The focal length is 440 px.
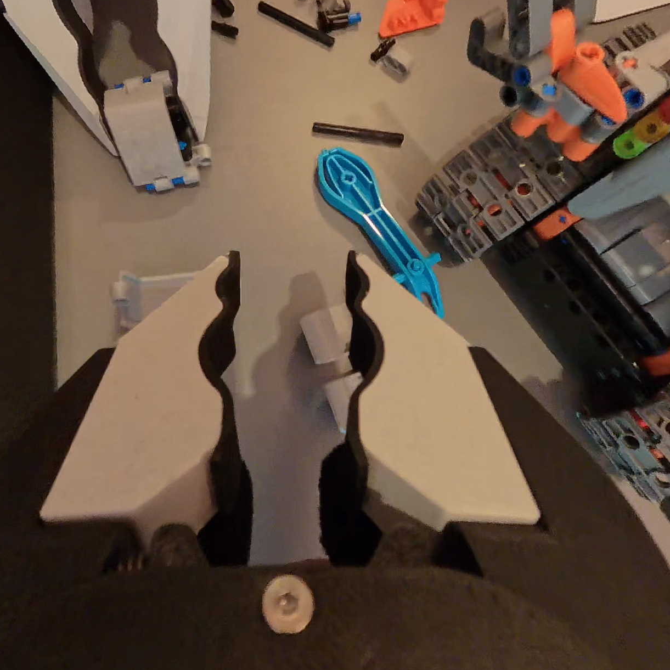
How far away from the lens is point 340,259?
21.0cm

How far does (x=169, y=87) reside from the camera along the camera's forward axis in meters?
0.175

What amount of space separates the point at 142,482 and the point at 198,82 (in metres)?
0.173

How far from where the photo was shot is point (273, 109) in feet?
0.719

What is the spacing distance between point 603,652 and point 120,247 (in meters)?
0.202

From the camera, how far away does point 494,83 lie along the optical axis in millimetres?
245

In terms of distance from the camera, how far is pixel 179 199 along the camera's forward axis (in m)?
0.201

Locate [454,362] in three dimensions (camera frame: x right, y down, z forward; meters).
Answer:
(0.023, 0.005, 0.093)

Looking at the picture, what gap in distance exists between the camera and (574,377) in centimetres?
21.8

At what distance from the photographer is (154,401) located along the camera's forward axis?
0.078 meters

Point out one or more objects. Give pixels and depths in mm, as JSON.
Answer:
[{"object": "small grey assembly", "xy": [322, 337], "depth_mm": 190}, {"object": "tracked brick vehicle", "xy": [621, 228], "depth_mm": 180}]

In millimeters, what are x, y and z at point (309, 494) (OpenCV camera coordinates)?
(-12, 64, 187)

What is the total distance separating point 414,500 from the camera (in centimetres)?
6.9
